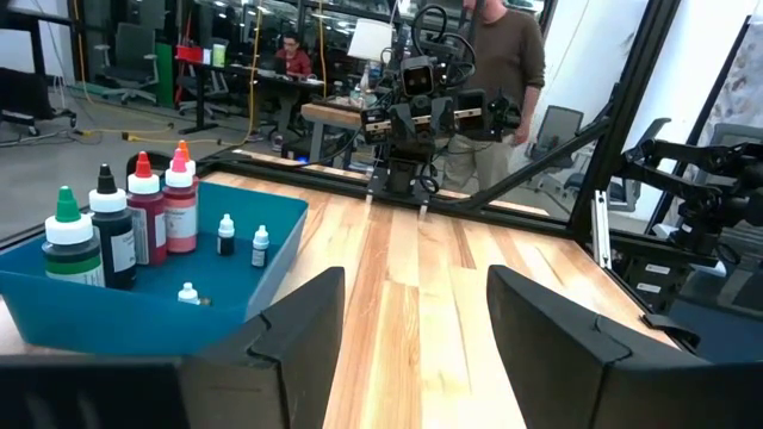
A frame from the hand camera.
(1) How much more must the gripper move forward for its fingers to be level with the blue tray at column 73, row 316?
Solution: I'd say 14.1 cm.
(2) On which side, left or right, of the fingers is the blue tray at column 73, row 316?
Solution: It's left for the blue tray at column 73, row 316.
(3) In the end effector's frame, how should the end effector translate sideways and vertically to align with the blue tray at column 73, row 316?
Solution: Shift 23.8 cm left and 10.7 cm down.
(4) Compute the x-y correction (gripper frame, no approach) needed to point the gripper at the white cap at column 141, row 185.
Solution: Move 25.6 cm left and 4.5 cm down.
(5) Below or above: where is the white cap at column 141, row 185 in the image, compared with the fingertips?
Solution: In the image, the white cap at column 141, row 185 is above the fingertips.
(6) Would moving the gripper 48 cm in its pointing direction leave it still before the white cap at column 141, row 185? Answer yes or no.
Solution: No
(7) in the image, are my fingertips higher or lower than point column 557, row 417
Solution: The fingertips are higher in the image.
